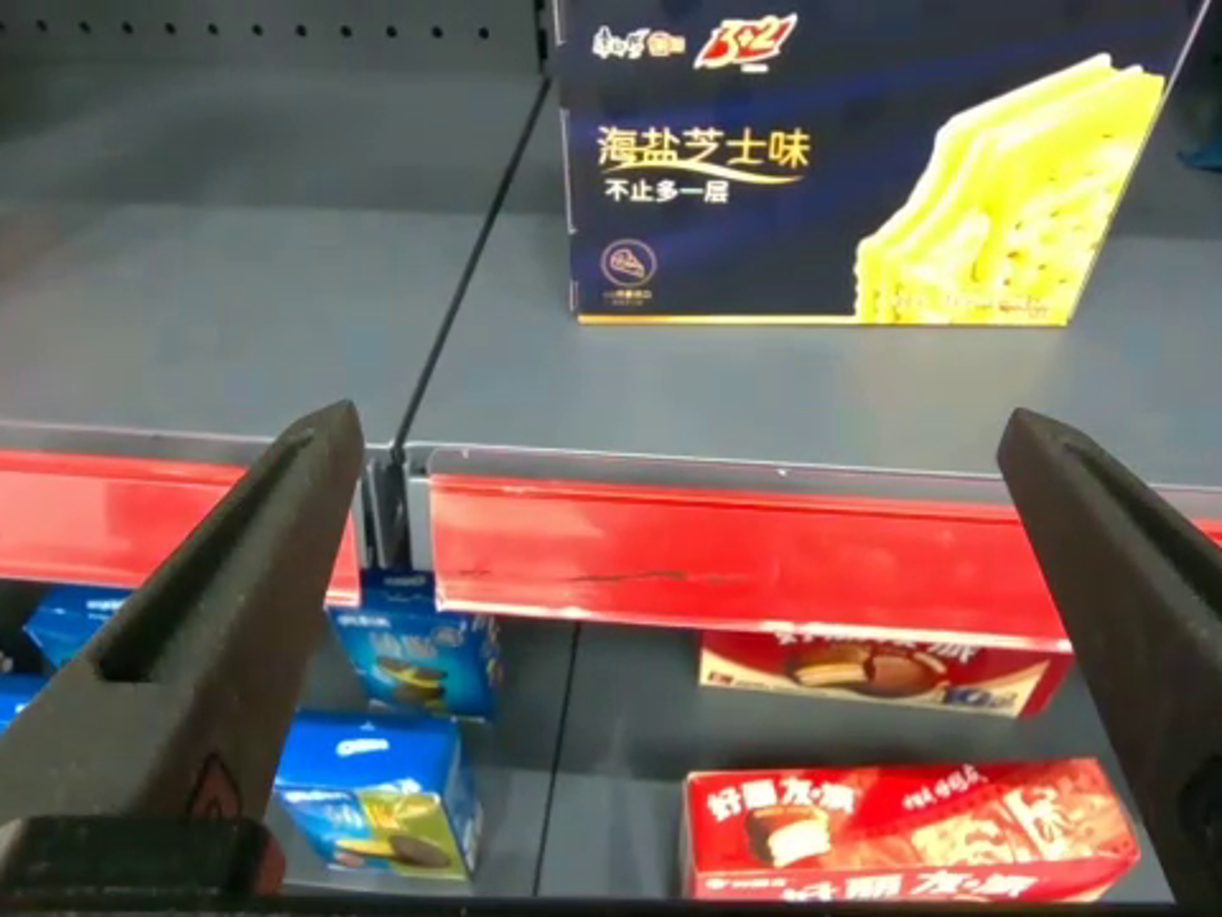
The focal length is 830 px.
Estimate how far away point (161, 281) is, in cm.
29.9
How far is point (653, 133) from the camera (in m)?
0.23
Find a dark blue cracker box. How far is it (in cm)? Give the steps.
Pixel: (854, 156)
Edges: (568, 163), (1134, 163)
Size in the image = 1134 - 568 = 566 px
Real size: about 16.2 cm
Distance = focal length * real size / size in the image = 830 * 16.2 / 566 = 23.8 cm
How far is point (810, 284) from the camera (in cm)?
26.5
